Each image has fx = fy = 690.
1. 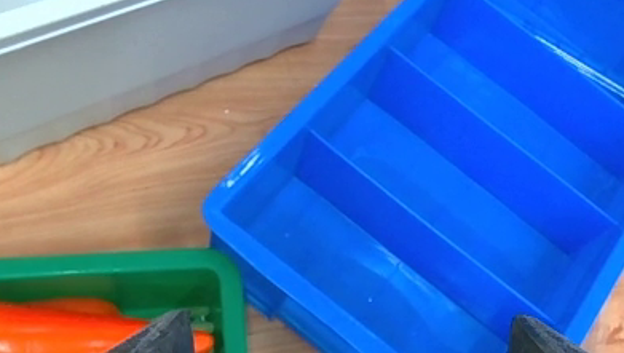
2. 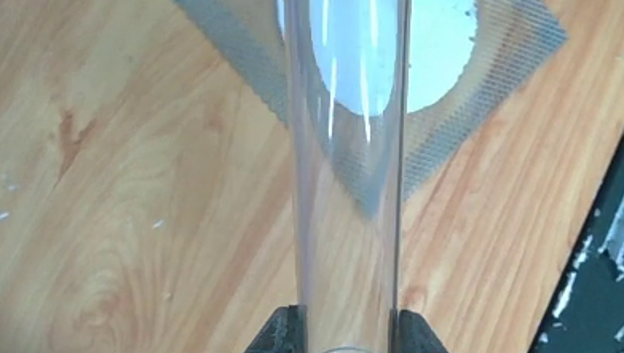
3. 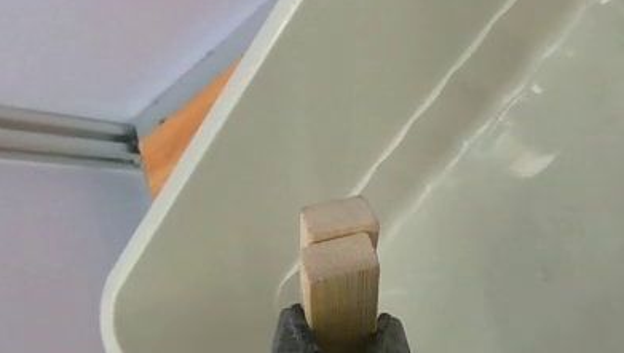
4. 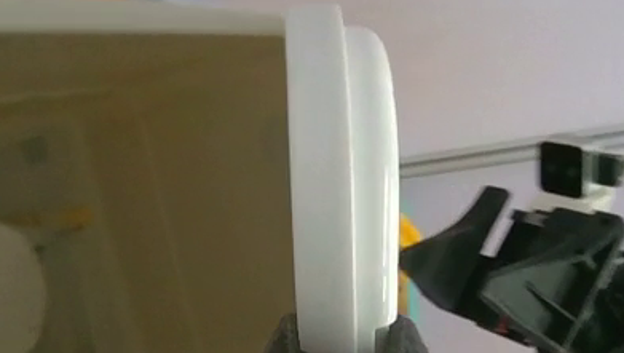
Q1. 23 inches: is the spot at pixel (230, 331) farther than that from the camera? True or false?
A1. false

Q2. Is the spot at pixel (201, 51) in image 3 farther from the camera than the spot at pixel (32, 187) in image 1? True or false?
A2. true

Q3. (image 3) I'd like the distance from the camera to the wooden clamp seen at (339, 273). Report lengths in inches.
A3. 4.6 inches

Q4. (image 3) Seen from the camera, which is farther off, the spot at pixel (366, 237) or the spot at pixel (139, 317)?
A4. the spot at pixel (139, 317)

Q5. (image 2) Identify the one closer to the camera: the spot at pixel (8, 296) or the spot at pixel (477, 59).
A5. the spot at pixel (8, 296)

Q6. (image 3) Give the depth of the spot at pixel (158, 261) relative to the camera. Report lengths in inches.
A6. 13.0 inches

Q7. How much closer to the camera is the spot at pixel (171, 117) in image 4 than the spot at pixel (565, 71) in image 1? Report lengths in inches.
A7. 2.5 inches

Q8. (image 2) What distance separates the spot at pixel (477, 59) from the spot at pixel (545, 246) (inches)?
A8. 3.4 inches

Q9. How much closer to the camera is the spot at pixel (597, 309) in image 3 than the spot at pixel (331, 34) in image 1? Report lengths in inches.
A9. 7.9 inches

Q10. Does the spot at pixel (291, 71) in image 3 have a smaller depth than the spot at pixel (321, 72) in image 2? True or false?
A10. false

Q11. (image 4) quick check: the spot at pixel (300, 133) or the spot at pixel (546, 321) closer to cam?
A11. the spot at pixel (300, 133)

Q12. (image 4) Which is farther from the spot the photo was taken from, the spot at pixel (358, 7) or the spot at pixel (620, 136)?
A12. the spot at pixel (620, 136)

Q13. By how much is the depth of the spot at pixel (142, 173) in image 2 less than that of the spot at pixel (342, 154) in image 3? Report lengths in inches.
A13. 3.0 inches

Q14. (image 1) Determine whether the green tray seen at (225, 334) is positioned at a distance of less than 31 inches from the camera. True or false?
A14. true

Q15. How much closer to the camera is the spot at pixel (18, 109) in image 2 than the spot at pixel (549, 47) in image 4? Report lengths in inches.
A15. 18.8 inches

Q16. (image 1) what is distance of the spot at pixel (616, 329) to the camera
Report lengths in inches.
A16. 17.7 inches

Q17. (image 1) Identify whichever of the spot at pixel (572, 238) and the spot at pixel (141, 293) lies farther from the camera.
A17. the spot at pixel (572, 238)

